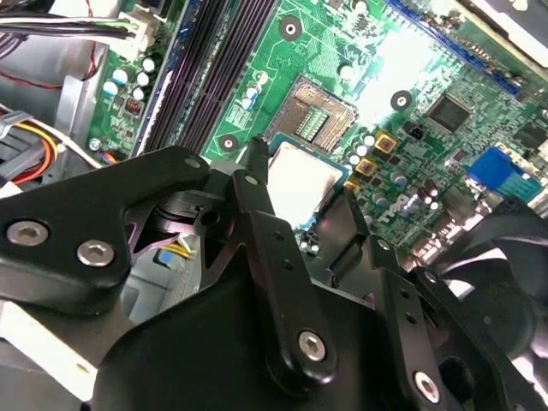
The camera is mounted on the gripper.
**Question:** What's the camera's distance to the socket at <312, 116>? Answer in a sentence.
**Answer:** It's 20.0 cm away.

**Question:** Looking at this photo, would you say the spot at pixel <269, 151> is nearer to the camera than the spot at pixel <442, 194>?
**Answer:** Yep.

**Question:** Relative to the camera, is the spot at pixel <171, 323> farther off than the cpu at <302, 175>?
**Answer:** Nope.

**Question:** What is the depth value of the spot at pixel <417, 20>? Tell me briefly.
**Answer:** Around 16.7 cm.

**Question:** Can you tell how far the spot at pixel <128, 85> is from the camera? Answer in a sentence.
**Answer:** It's about 19.1 cm away.

